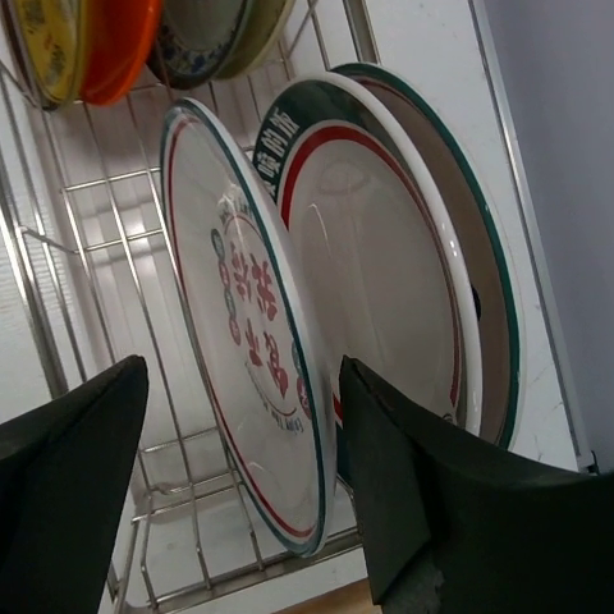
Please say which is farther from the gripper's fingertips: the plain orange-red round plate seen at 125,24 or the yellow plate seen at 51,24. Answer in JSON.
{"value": "yellow plate"}
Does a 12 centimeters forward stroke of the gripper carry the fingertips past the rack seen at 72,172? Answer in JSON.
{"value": false}
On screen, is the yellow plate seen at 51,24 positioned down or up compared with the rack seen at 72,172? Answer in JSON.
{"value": "up"}
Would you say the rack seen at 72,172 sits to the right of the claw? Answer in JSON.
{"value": false}
